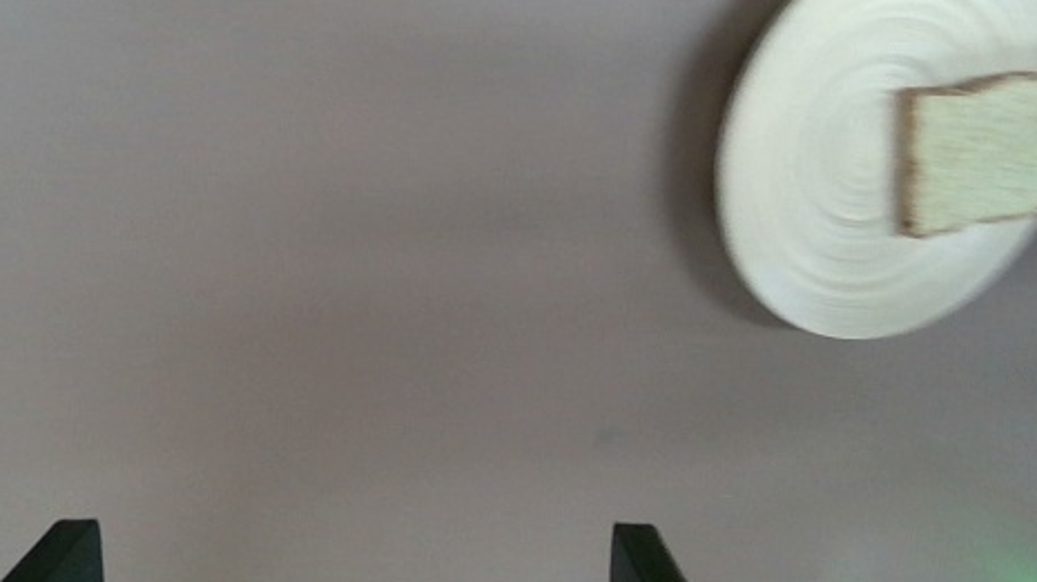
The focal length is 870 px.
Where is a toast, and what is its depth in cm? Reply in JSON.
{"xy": [1000, 148], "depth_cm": 64.3}
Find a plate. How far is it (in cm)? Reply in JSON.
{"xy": [826, 148], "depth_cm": 64.5}
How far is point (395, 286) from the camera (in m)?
0.610
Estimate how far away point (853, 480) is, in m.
0.769
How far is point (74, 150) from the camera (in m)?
0.533
